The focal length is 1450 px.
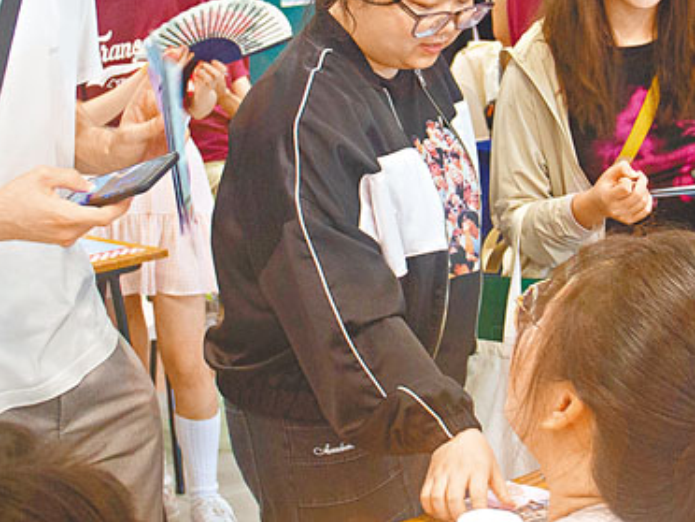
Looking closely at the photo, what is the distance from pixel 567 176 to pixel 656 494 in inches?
53.6

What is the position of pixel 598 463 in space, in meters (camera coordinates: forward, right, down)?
(1.29, 0.22, 0.18)

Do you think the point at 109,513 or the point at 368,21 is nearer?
the point at 109,513

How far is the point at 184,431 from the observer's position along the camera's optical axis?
158 inches

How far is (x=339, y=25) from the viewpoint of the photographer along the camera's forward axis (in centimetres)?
197

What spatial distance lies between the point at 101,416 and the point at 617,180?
88cm

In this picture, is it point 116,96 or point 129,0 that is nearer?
point 116,96

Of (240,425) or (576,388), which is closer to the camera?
(576,388)

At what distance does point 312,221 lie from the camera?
1.85 metres

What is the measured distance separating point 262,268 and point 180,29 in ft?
1.49

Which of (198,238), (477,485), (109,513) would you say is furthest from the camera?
(198,238)

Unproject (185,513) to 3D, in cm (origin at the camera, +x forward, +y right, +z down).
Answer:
(415, -44, 69)

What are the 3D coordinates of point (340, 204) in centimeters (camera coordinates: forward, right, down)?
(187, -1, -7)

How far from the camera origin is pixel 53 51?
6.52 ft

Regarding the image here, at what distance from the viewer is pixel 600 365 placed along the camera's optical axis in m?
1.29

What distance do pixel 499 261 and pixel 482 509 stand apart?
1116 millimetres

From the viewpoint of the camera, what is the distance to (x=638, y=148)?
2.57m

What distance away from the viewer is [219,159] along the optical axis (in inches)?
169

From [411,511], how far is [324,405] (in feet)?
1.09

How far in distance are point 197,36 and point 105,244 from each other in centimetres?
158

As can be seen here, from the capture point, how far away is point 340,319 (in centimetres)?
183

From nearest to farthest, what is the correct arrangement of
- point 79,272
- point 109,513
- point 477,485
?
point 109,513, point 477,485, point 79,272

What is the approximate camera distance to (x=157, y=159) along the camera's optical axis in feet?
6.31
